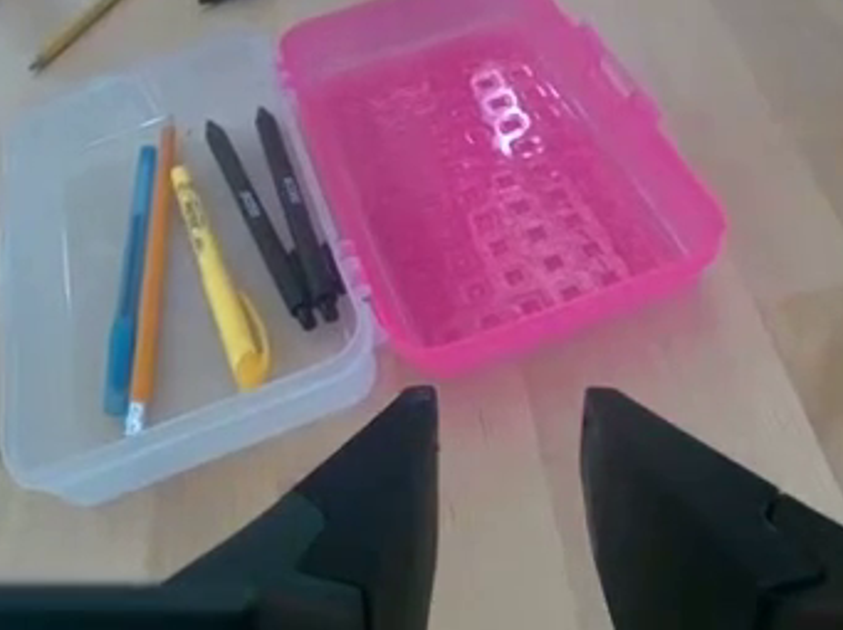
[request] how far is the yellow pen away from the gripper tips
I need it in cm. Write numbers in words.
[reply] twenty-two centimetres
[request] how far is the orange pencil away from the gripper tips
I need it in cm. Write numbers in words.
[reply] twenty-six centimetres
